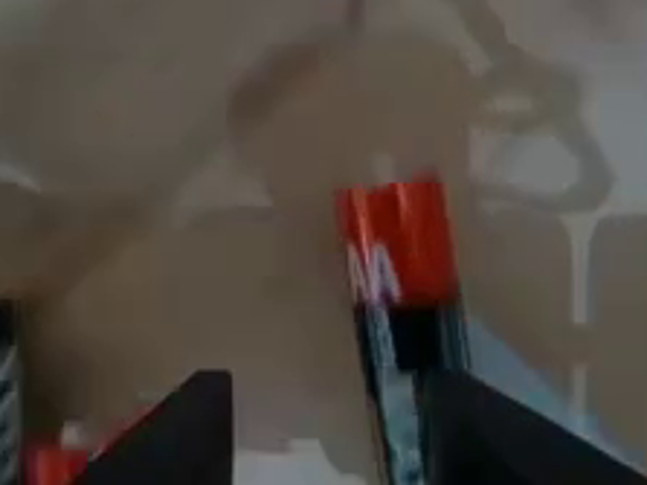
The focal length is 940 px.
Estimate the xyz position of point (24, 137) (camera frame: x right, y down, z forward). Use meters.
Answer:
(-0.043, -0.015, 0.132)

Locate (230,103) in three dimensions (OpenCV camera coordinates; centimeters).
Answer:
(-1.3, -1.9, 13.1)

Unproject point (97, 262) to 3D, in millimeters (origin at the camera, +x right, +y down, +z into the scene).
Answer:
(-33, 3, 134)

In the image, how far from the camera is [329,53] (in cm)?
13.0

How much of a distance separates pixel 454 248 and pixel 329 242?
0.68 inches

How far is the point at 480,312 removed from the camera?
133mm

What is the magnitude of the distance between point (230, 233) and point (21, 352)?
0.036 m

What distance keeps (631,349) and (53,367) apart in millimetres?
82

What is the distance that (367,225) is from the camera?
12.2cm

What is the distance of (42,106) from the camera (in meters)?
0.132

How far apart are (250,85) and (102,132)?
22mm

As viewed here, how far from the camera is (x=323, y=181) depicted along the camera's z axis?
0.132 metres

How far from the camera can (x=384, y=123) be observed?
131 mm

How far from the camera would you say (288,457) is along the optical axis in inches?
5.38

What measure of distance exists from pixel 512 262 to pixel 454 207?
1.1 centimetres

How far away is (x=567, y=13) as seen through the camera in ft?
0.421

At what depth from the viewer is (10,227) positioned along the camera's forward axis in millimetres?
134

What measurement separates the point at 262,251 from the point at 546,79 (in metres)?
0.045
